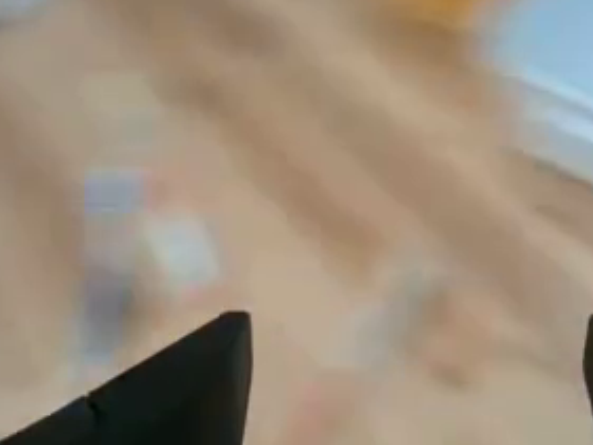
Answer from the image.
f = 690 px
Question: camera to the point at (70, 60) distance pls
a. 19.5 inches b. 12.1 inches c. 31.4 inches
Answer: a. 19.5 inches

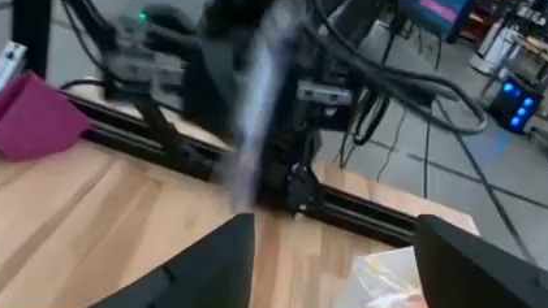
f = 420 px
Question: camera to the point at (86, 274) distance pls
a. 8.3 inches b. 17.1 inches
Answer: b. 17.1 inches

